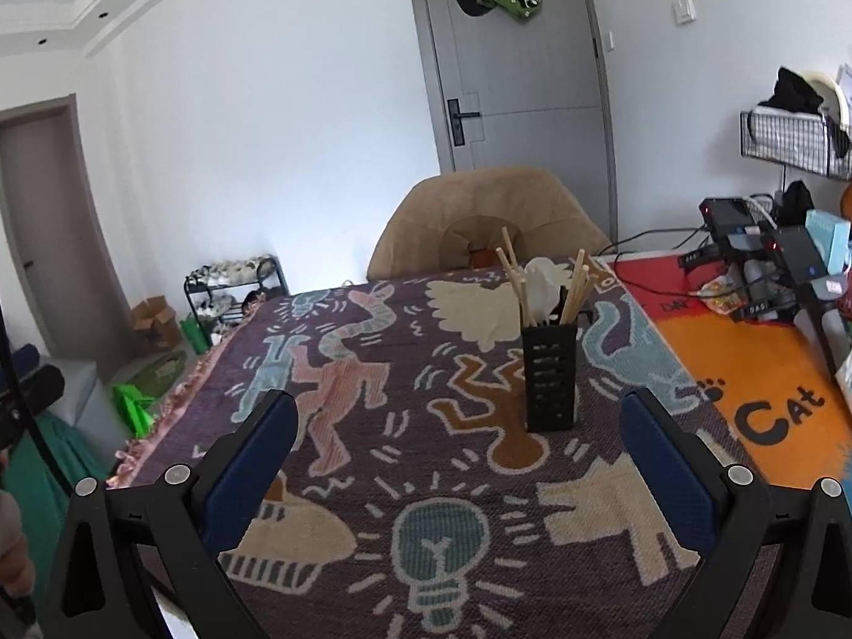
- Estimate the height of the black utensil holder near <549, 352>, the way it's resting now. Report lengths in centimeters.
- 11.3cm
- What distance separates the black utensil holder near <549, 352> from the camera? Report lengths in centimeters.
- 30.9cm
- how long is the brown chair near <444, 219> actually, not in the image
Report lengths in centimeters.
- 47.1cm
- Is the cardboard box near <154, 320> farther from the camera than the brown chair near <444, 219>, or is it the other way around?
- The cardboard box
